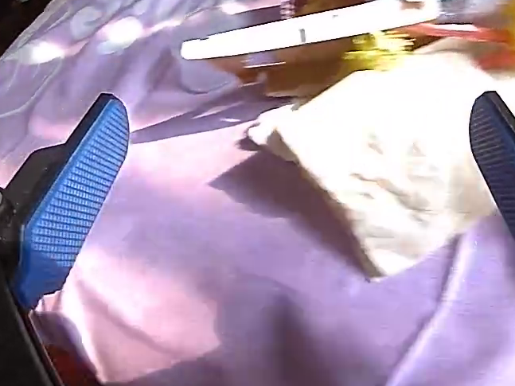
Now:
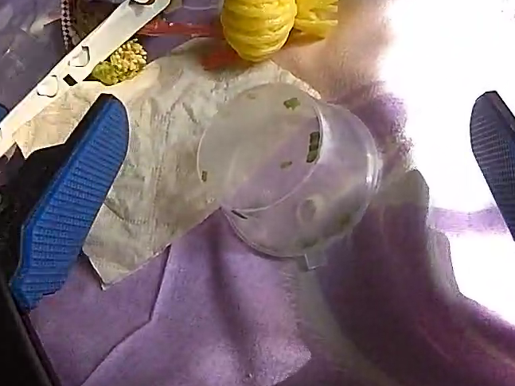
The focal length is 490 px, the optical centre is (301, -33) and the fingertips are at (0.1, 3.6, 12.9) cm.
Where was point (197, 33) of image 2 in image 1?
[461, 33]
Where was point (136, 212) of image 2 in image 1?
[431, 202]
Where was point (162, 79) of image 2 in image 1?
[448, 73]
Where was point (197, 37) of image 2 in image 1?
[461, 36]
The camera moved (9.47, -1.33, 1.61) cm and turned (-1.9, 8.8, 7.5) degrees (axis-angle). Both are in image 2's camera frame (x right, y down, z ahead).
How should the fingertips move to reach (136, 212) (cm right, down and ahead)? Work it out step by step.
In image 1: (431, 202)
Lens distortion: too large to triangulate
Depth ≈ 15.9 cm
Right of the camera ≈ -6.2 cm
Down from the camera ≈ 9.2 cm
Offset = (right, down, depth) - fingertips = (-6.2, 9.2, 15.9) - (0.1, 3.6, 12.9) = (-6.3, 5.6, 3.0) cm
Between the fingers? no
